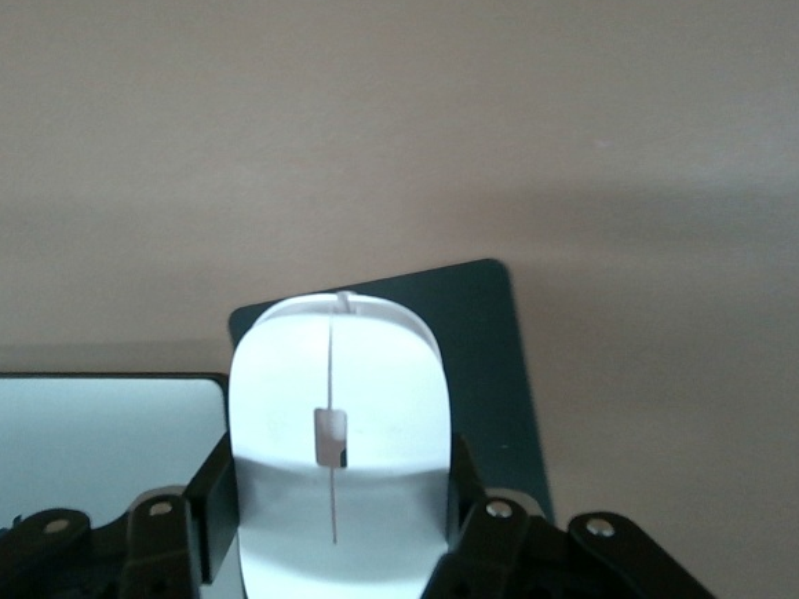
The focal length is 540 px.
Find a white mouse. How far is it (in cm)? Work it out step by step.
Location: (339, 419)
Edges: (232, 445), (449, 445)
Apparent size = 449 - 232 = 217 px
True size ~ 5.3 cm
Distance from the camera = focal length * true size / apparent size = 540 * 5.3 / 217 = 13.2 cm
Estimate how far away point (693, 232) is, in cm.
27.6
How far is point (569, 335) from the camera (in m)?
0.291
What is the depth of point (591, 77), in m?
0.272
